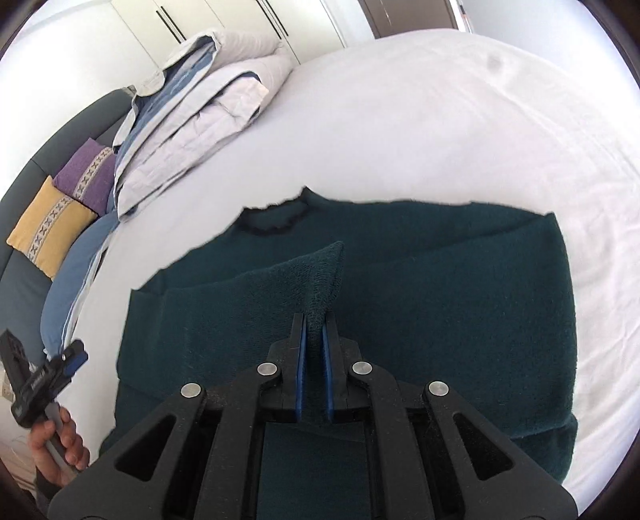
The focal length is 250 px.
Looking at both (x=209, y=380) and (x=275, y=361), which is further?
(x=209, y=380)

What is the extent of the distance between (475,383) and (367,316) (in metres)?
0.085

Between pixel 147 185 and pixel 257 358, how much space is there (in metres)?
0.708

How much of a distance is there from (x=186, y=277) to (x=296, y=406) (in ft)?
0.875

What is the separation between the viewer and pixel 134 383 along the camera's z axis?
222 mm

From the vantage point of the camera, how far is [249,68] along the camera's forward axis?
0.452m

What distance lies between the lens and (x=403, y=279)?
0.535 feet

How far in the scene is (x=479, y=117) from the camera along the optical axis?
9.11 inches

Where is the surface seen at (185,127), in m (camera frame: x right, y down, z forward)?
(-0.346, -0.348, 0.537)

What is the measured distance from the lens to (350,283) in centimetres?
18.1

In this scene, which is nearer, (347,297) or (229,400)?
(229,400)

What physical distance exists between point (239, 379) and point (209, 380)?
14.1 cm

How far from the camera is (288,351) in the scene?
0.300 feet

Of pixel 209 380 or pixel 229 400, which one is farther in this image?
pixel 209 380

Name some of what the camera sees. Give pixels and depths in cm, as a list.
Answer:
- bed (460, 120): 24.3 cm

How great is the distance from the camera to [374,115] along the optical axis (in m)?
0.329

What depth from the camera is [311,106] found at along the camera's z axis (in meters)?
0.457

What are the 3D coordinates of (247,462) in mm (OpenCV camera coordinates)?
(-15, 47, 40)
